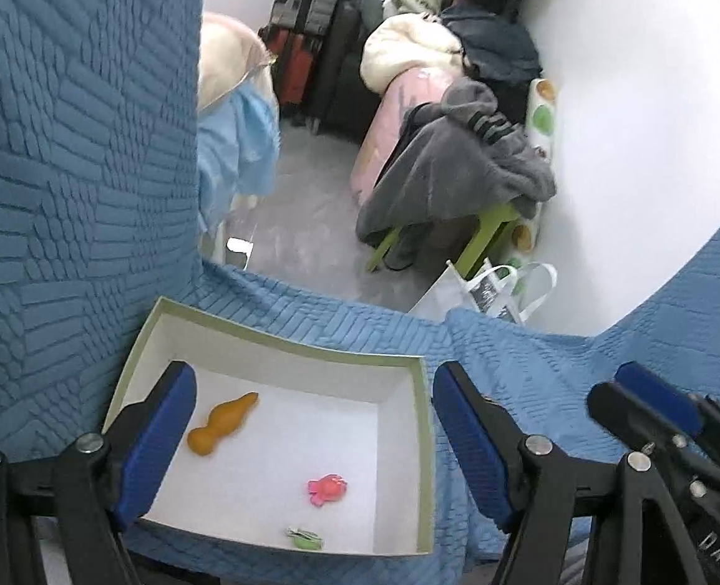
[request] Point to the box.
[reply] [422, 453]
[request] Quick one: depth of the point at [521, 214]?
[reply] 87.3 cm
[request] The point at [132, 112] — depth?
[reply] 19.7 cm
